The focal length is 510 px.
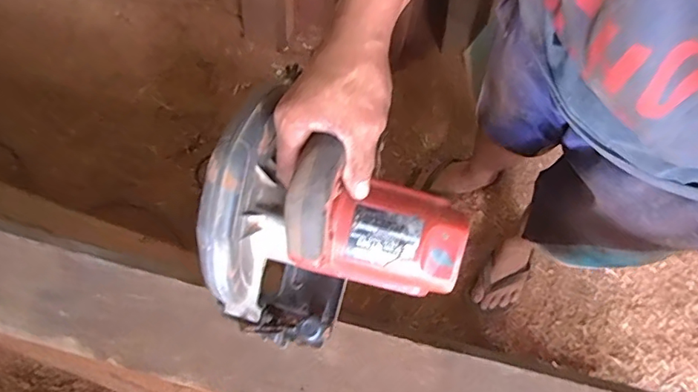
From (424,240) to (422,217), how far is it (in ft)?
0.069

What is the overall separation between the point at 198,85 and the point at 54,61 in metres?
0.453

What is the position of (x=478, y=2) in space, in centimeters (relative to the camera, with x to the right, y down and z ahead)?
(34.0, -50.7, 134.8)

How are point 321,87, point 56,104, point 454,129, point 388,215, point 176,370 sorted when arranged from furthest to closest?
point 56,104
point 454,129
point 176,370
point 388,215
point 321,87

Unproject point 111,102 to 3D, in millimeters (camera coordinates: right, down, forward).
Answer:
(-693, -272, 1498)

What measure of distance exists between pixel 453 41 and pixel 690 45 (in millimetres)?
1095

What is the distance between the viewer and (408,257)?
0.439 meters

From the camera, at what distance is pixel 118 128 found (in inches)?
58.02

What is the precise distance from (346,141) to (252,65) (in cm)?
125.6

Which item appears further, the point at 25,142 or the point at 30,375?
the point at 25,142

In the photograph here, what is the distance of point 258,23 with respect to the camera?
60.96 inches

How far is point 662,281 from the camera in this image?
1.299 meters

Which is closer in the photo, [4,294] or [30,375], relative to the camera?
[4,294]

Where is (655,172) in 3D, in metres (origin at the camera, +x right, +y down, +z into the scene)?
(0.311, -0.024, 0.521)

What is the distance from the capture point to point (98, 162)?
1.425 metres

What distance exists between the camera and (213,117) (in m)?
1.506

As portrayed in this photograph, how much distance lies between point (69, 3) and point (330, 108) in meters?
1.591

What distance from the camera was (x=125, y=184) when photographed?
4.597 ft

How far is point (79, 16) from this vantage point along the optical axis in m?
1.583

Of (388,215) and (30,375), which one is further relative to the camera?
(30,375)

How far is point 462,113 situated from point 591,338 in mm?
642

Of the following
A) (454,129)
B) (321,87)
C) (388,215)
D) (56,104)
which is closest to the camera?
(321,87)

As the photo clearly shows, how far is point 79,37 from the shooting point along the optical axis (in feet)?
5.136
